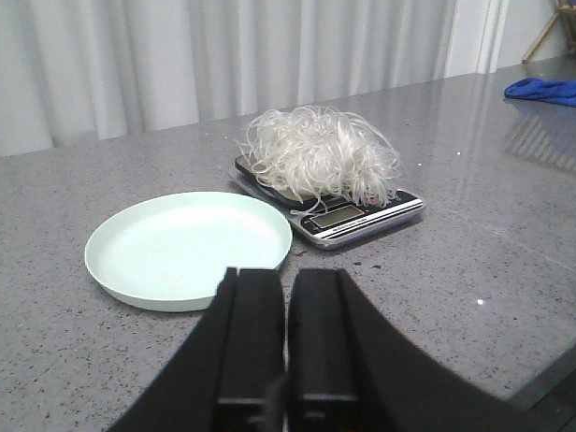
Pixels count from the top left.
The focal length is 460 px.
more remote of the blue cloth and point [241, 177]	The blue cloth.
